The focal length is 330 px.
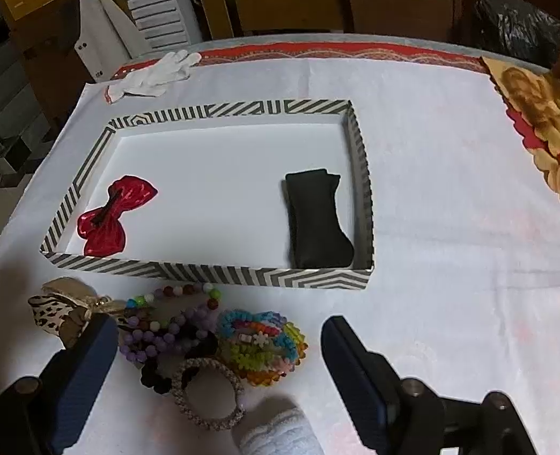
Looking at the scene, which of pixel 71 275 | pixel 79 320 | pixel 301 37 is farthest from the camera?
pixel 301 37

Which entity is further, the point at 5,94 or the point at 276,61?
the point at 5,94

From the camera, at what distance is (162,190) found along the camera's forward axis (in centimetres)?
35.9

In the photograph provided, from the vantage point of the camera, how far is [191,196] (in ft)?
1.15

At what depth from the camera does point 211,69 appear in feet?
1.74

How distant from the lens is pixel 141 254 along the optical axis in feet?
1.02

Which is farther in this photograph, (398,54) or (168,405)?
(398,54)

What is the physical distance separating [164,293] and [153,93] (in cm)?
38.2

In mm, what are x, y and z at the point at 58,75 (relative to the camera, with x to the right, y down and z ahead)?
(-771, -568, 898)

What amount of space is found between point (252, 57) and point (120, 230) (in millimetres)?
405

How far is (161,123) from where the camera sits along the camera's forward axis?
1.354 ft

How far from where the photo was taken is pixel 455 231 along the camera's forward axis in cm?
30.1

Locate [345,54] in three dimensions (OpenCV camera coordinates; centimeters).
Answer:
(12.8, -30.5, 52.4)

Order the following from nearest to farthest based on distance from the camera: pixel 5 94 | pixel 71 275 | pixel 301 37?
pixel 71 275 < pixel 301 37 < pixel 5 94

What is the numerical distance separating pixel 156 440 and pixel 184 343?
86 mm

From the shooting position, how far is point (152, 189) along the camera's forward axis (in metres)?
0.35

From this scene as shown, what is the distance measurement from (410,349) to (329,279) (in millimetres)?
91

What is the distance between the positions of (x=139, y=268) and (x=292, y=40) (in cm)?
52.8

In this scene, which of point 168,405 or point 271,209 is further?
point 271,209

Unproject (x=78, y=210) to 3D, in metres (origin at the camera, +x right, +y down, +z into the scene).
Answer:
(-0.241, -0.022, 0.343)

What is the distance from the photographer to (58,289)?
0.25 metres

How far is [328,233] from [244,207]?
10.2cm

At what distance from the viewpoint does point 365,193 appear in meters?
0.30
